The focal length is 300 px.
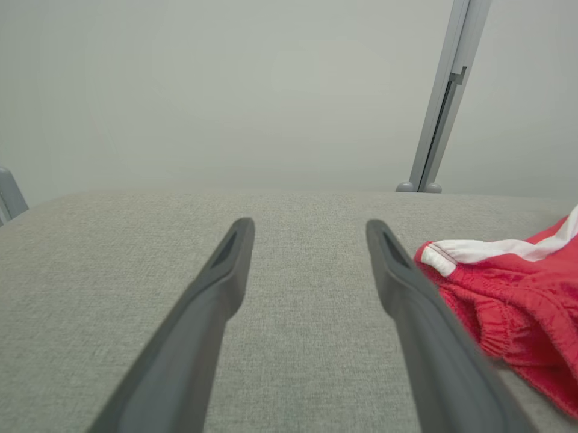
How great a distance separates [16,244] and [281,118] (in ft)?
1.56

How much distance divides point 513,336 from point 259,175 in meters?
0.60

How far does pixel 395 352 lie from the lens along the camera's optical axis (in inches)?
7.43

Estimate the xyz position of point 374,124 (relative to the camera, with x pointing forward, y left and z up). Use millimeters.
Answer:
(622, -188, 201)

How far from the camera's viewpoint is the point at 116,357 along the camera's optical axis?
196mm

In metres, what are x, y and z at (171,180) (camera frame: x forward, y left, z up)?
(0.725, 0.275, 0.085)

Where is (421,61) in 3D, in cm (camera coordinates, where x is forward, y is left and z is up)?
(54.7, -26.2, 30.9)

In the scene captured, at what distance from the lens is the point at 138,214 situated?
0.35 meters

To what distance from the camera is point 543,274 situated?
0.18 meters

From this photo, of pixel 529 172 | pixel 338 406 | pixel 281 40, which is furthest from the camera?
pixel 529 172

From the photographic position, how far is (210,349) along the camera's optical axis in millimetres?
71

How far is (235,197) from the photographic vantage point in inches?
15.12

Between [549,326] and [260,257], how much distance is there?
0.21 m

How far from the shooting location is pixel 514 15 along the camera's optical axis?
1.592ft

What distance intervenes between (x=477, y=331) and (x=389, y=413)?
0.271 ft

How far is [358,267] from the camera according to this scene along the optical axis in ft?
0.84

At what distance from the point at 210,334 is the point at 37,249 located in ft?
1.04

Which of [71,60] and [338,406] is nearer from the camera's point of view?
[338,406]

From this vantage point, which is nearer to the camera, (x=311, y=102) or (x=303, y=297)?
(x=303, y=297)

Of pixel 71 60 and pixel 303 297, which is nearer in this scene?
pixel 303 297

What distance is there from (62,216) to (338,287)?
1.058 ft

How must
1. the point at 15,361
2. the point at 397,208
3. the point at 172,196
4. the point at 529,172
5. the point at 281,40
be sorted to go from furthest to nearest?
1. the point at 529,172
2. the point at 281,40
3. the point at 172,196
4. the point at 397,208
5. the point at 15,361

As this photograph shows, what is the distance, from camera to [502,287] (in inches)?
7.33
